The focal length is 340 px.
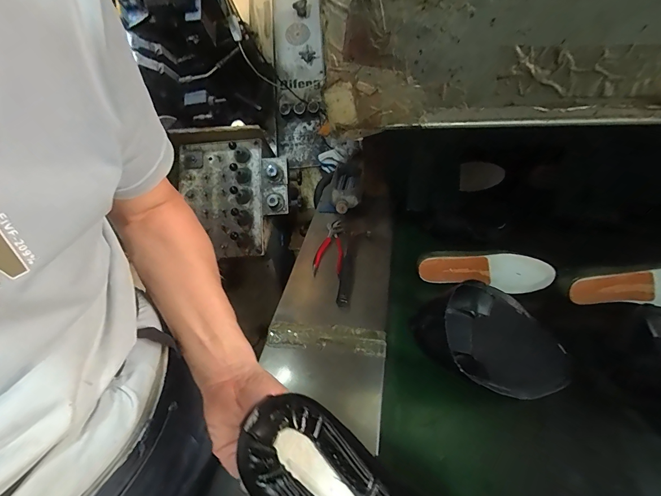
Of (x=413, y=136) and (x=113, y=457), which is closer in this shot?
(x=113, y=457)

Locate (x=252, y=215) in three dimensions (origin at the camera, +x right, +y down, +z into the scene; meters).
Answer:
(-0.219, -0.092, 0.952)

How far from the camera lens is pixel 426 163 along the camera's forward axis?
926 mm

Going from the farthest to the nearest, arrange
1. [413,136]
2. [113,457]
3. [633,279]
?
[413,136], [633,279], [113,457]

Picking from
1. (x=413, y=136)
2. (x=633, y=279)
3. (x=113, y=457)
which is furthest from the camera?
(x=413, y=136)

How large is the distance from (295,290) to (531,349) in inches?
18.28

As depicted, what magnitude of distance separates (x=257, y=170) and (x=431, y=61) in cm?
68.5

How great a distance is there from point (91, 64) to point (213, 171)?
0.81m

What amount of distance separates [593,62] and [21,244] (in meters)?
0.51

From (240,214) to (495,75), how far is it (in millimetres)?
714

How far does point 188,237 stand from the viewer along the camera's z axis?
38.3 centimetres

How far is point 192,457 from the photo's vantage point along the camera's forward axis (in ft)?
1.51

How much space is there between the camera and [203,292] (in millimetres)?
371

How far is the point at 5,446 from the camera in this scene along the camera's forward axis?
216 millimetres

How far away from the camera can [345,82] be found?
15.86 inches

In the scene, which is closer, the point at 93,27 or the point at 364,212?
the point at 93,27

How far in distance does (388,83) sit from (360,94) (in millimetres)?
35

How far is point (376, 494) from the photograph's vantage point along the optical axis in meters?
0.23

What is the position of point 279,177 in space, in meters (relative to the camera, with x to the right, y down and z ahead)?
(-0.144, -0.202, 0.965)

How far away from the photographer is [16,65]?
18.0 centimetres

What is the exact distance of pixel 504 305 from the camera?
2.072 ft

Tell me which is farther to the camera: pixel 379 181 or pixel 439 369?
pixel 379 181

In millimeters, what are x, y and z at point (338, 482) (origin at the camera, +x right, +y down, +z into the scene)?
(5, 157, 226)
